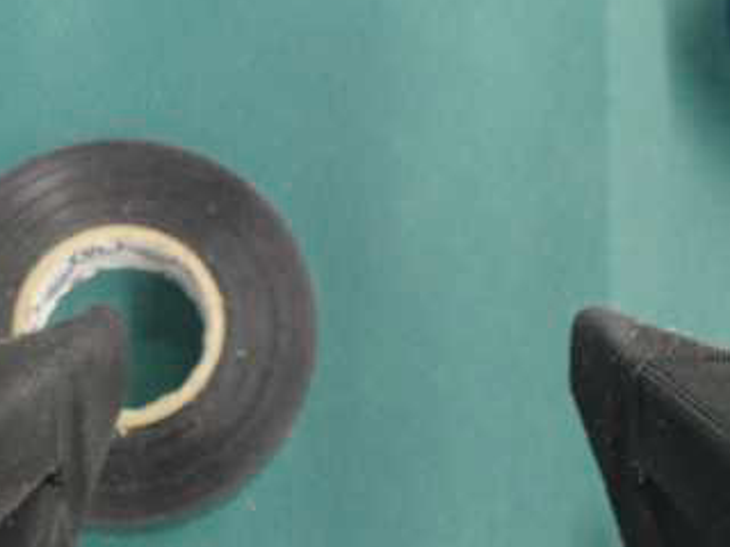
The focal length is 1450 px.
(1) between the point at (x=231, y=126) and the point at (x=678, y=454) which is further from camera
Tell me briefly.
Solution: The point at (x=231, y=126) is further.
(2) The point at (x=49, y=420) and the point at (x=272, y=76): which is further from the camera? Tell me briefly.
Solution: That would be the point at (x=272, y=76).
(3) How far off is the point at (x=49, y=420) from the point at (x=231, y=126)? Tell me briefly.
Solution: About 150 millimeters, straight-line.
(4) Which sits in front relative to the camera, the point at (x=49, y=445) or the point at (x=420, y=126)? Tell me briefly.
Solution: The point at (x=49, y=445) sits closer.
(5) If you stretched a string from the point at (x=272, y=76) straight to the point at (x=427, y=270), how long would it be? Tell me briefly.
Solution: roughly 49 millimeters
